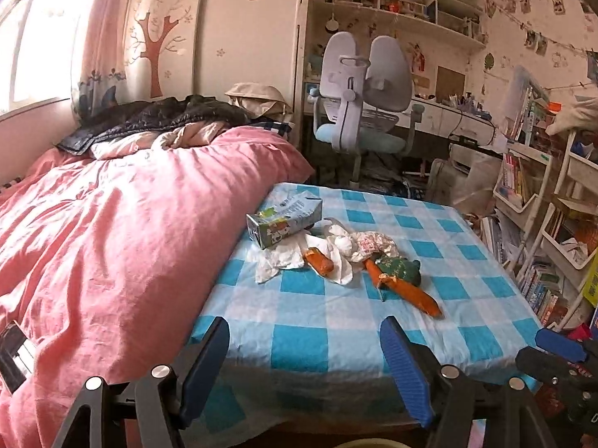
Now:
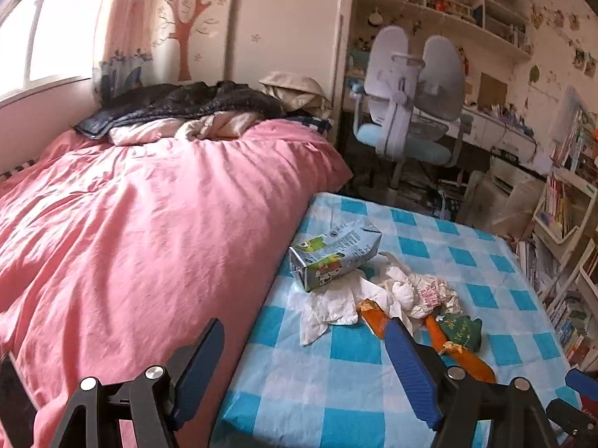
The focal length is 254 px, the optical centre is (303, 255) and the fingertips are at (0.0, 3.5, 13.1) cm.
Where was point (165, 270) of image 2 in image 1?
[150, 235]
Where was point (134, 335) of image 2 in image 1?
[126, 274]
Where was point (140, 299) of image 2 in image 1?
[130, 253]
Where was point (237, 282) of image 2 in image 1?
[205, 241]
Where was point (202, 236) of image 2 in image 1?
[178, 212]
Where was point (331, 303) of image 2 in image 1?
[282, 255]
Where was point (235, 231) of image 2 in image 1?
[204, 208]
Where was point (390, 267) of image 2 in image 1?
[332, 226]
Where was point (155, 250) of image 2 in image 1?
[141, 225]
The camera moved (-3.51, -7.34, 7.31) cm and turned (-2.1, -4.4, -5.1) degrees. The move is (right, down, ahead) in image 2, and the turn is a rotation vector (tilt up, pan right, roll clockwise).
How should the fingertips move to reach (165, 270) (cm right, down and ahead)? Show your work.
In image 1: (150, 235)
Lens distortion: too large to triangulate
Depth ≈ 24.8 cm
Right of the camera ≈ -15.0 cm
Down from the camera ≈ 1.6 cm
From the fingertips = (right, down, depth) - fingertips = (-15.0, 1.6, 24.8) - (0.0, 3.5, 13.1) = (-15.0, -1.9, 11.7) cm
Is that point where the fingertips would close? no
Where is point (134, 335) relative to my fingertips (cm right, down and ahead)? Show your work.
In image 1: (126, 274)
Lens distortion: too large to triangulate
Depth ≈ 17.6 cm
Right of the camera ≈ -14.6 cm
Down from the camera ≈ 6.9 cm
From the fingertips = (right, down, depth) - fingertips = (-14.6, 6.9, 17.6) - (0.0, 3.5, 13.1) = (-14.6, 3.4, 4.5) cm
Is that point where the fingertips would close? no
